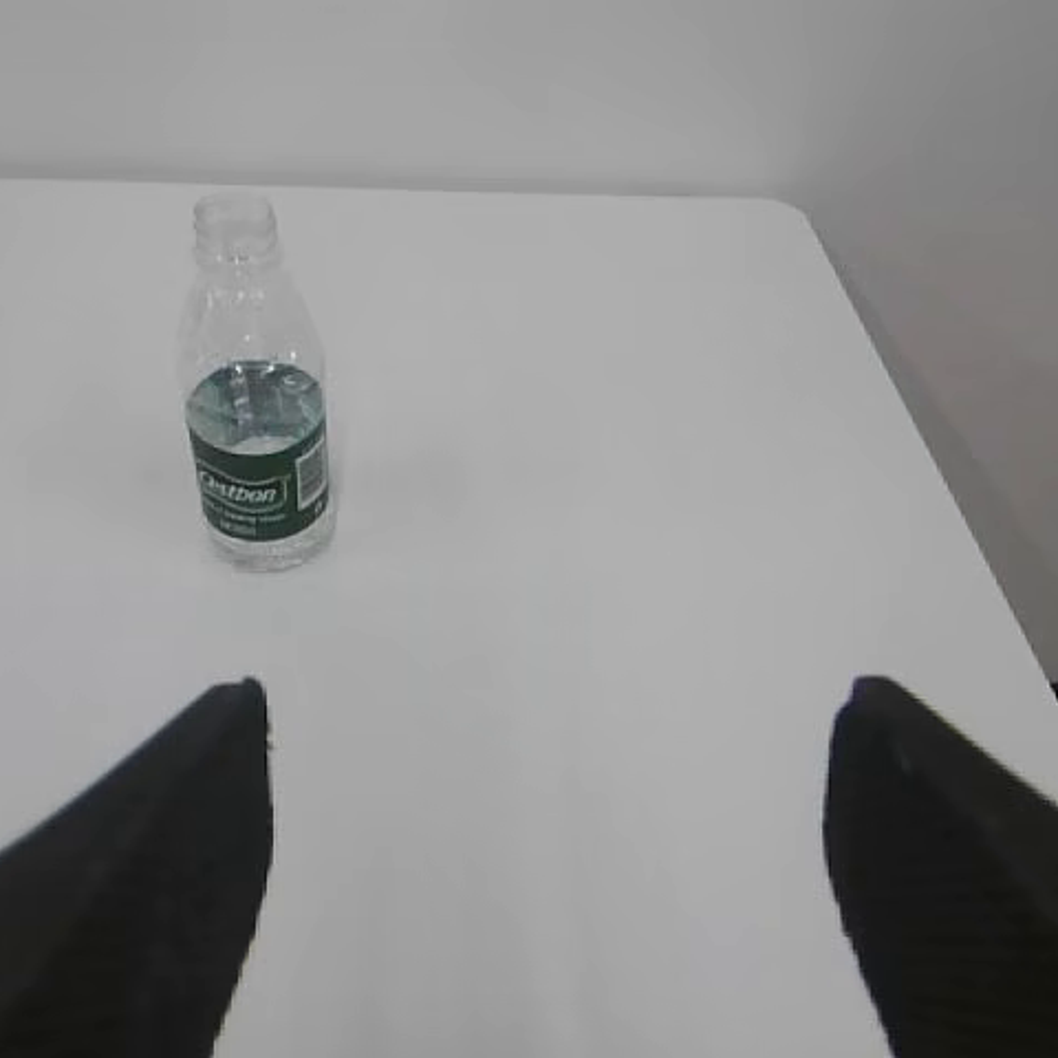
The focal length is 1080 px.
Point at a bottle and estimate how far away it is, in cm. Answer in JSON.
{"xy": [247, 347], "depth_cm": 41.7}
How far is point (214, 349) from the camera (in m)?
0.416
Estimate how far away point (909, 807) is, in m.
0.098
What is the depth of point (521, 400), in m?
0.581
